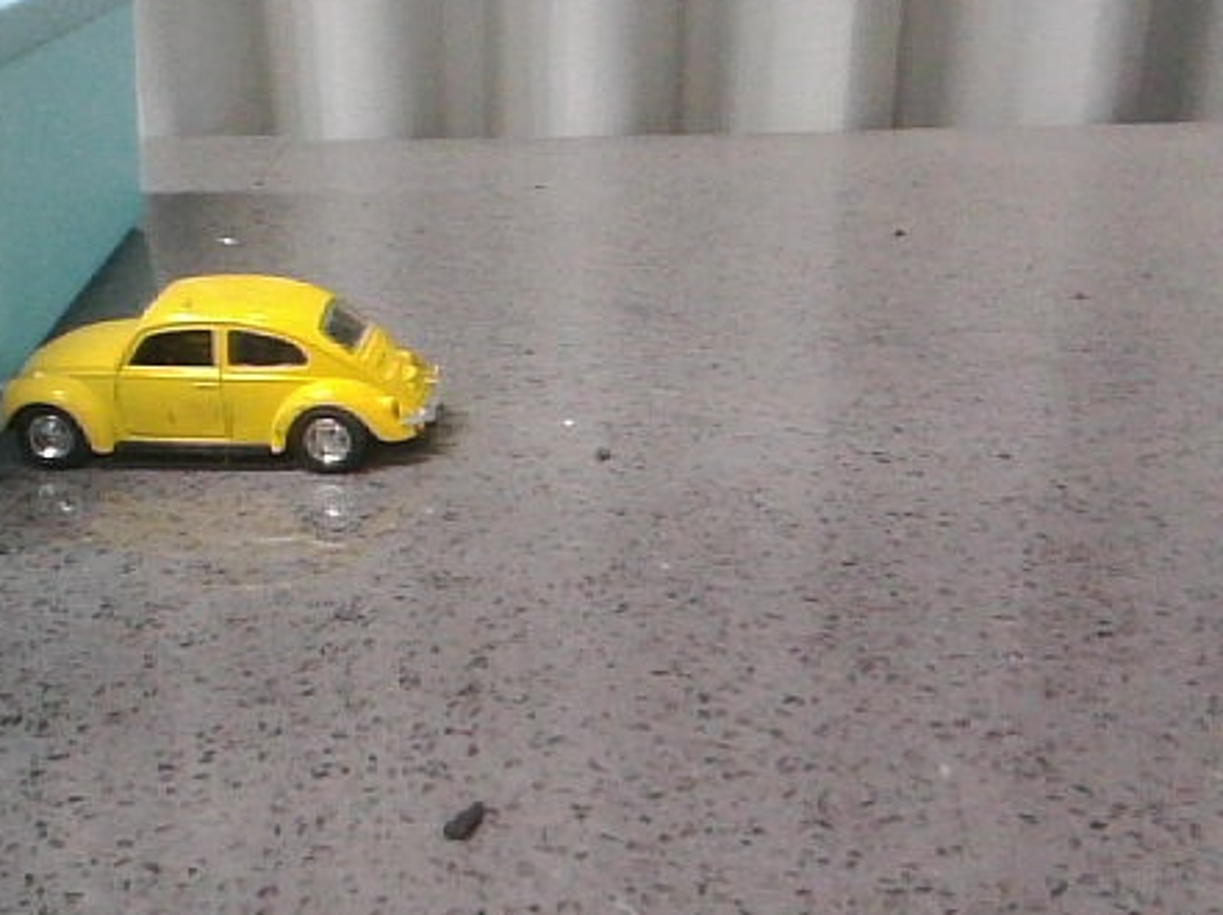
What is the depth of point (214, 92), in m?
0.756
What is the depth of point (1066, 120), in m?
0.715
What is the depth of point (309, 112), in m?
0.755
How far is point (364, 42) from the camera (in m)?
0.708
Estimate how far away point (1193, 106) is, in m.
0.762
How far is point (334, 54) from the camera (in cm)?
71.2
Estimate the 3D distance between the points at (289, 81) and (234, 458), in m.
0.505
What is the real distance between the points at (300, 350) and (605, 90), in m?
0.435
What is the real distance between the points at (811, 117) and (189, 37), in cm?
33.4
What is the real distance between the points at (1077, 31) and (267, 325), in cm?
55.0
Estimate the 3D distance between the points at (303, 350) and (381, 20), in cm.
43.4
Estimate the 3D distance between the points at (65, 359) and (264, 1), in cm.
51.4
